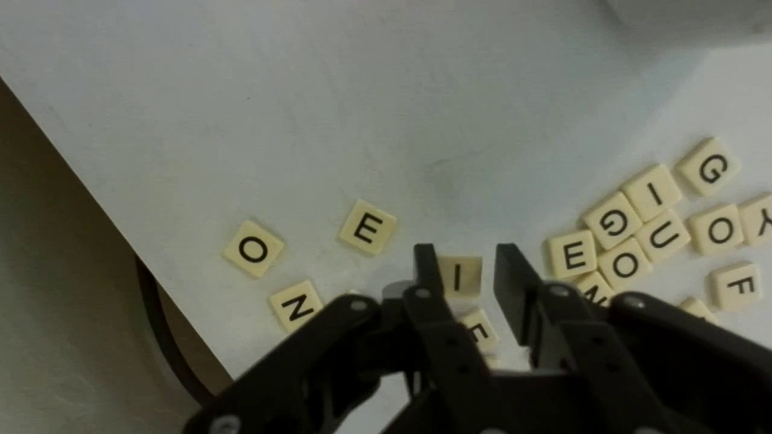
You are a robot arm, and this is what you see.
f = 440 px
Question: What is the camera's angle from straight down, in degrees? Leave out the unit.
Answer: 12

